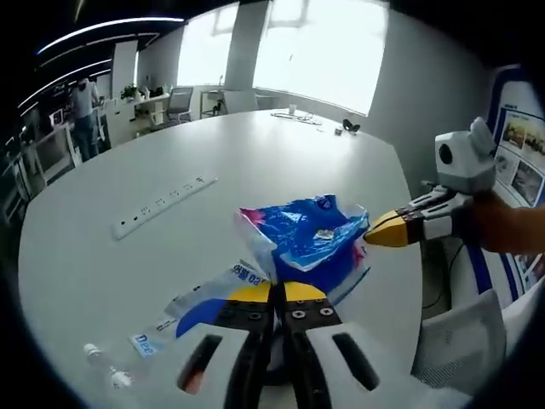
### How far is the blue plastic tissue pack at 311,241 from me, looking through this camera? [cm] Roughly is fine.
14

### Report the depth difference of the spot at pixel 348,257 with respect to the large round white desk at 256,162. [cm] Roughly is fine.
-42

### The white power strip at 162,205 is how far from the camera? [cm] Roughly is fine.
34

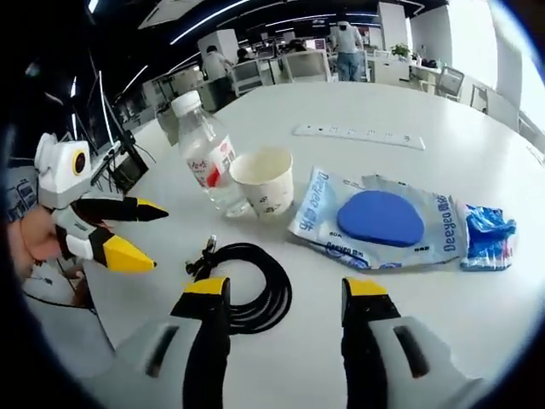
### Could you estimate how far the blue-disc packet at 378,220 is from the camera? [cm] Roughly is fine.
19

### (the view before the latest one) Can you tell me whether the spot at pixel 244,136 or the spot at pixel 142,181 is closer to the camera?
spot at pixel 142,181

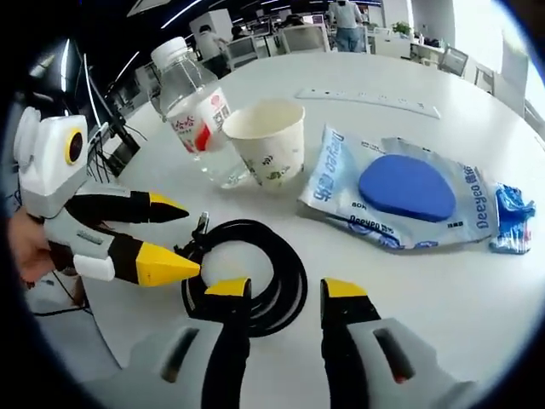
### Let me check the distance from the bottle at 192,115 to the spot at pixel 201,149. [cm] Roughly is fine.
4

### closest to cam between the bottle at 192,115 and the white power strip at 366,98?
bottle

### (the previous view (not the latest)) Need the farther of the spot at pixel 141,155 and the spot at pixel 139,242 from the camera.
spot at pixel 141,155

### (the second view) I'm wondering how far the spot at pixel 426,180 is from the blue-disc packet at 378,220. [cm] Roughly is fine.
14

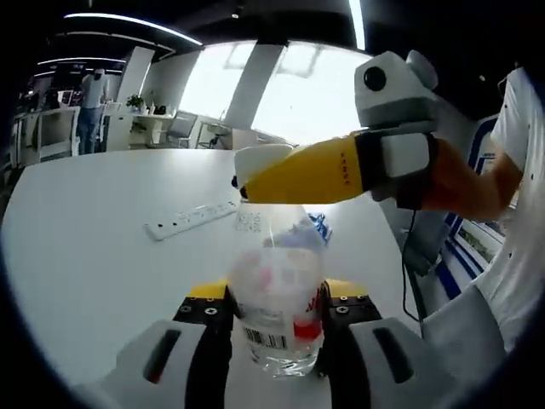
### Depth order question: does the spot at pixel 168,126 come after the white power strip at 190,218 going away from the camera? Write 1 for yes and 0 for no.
1

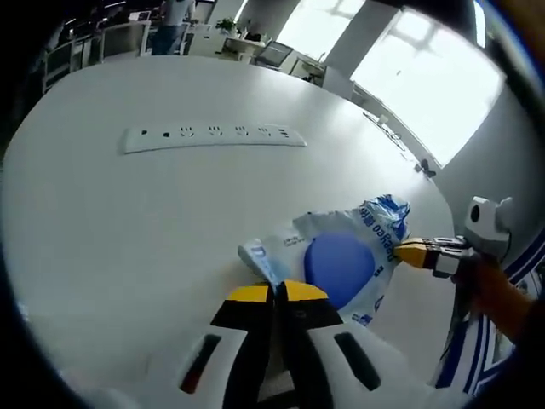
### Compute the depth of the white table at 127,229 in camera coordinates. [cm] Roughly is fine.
11

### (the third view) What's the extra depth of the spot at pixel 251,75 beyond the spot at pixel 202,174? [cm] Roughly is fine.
30

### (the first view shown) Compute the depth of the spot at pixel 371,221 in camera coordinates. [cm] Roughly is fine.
42

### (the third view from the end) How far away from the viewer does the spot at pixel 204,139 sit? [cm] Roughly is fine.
15

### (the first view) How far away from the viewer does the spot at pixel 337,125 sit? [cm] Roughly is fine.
148

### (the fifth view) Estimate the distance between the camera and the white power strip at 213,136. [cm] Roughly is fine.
22

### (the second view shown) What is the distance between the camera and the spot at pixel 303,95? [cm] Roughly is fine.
62

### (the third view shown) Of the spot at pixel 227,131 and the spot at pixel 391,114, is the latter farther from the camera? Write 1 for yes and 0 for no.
1

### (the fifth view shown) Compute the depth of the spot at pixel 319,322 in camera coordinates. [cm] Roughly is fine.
6

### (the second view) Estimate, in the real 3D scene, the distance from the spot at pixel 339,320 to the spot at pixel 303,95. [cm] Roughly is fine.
71

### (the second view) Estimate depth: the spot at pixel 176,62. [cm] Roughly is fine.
339

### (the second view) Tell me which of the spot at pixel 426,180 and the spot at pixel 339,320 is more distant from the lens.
spot at pixel 426,180

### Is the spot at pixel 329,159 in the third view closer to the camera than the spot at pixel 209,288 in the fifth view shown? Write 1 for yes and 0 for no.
0

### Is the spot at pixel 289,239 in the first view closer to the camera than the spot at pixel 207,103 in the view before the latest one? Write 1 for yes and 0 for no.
1

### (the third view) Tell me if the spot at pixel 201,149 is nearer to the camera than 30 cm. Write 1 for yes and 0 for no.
1

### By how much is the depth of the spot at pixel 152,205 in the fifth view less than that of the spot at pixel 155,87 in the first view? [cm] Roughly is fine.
331

